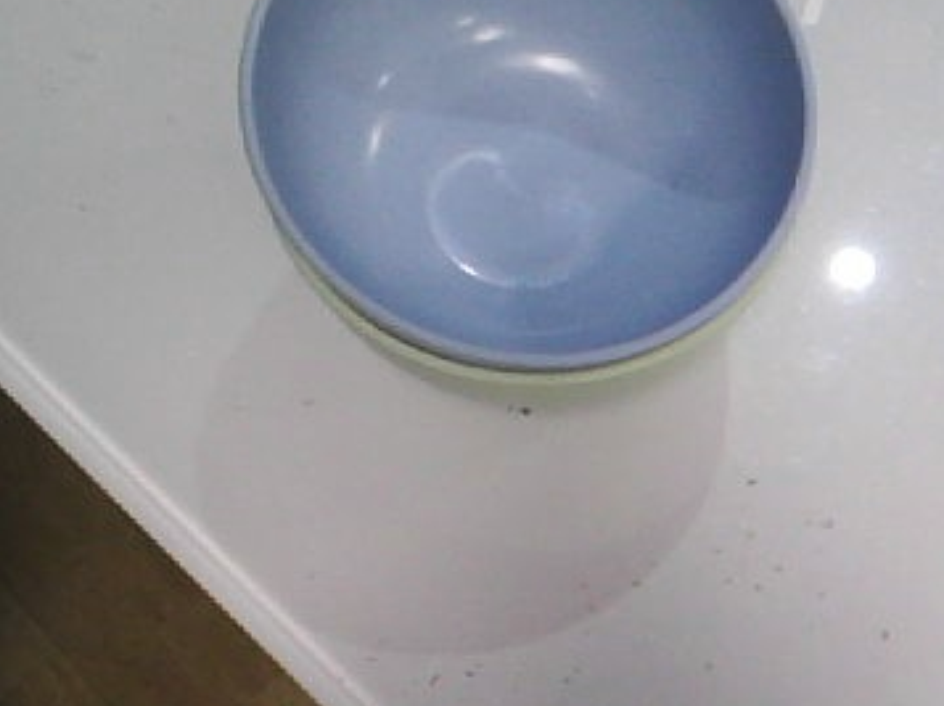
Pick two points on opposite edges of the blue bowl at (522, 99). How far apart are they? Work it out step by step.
Actual span ≈ 13.4 cm
Edges: (244, 122), (810, 122)
Apparent span = 810 − 244 = 566 px
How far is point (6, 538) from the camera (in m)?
1.079
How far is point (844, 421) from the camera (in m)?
0.363
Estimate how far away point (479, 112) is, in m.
0.364
